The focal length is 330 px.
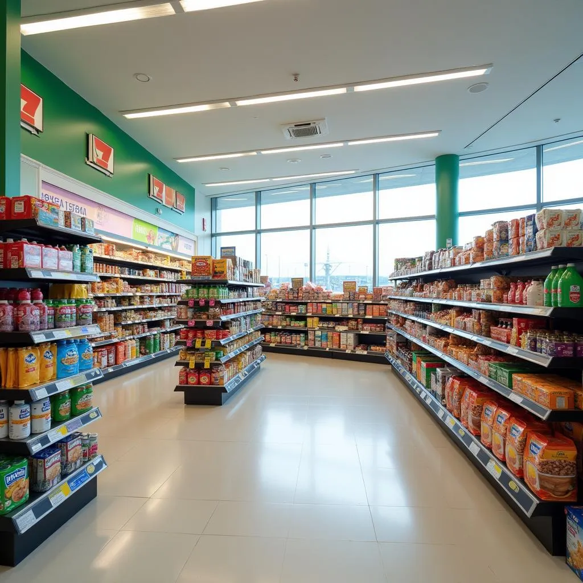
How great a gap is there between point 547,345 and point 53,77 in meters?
6.94

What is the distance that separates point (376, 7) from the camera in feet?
12.4

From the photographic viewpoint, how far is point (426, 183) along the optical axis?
9117 millimetres

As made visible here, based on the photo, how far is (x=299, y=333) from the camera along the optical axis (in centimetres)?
895

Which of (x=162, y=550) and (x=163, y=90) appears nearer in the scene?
(x=162, y=550)

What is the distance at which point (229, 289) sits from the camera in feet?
18.5

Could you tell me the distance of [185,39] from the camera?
13.9ft

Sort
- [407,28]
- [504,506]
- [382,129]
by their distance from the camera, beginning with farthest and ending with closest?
[382,129] → [407,28] → [504,506]

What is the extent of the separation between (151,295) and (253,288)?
242 cm

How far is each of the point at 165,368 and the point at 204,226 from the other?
548 cm

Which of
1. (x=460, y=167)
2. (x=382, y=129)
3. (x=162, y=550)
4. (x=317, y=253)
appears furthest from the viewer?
(x=317, y=253)

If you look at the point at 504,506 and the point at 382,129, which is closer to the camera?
the point at 504,506

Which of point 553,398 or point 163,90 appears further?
point 163,90

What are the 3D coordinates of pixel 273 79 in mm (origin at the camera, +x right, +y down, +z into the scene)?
(-275, -3243, 5062)

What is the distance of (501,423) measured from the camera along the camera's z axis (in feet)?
8.09

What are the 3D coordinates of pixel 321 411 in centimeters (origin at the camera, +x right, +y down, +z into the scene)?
(39, 157, 429)

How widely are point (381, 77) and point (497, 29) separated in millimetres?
1502

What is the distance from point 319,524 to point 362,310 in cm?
635

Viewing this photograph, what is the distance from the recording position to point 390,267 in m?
9.47

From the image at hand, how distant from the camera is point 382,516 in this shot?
228cm

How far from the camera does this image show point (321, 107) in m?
5.85

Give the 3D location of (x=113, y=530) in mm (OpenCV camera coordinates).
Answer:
(-1155, 1550, 2143)

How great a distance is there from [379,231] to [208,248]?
18.5 feet
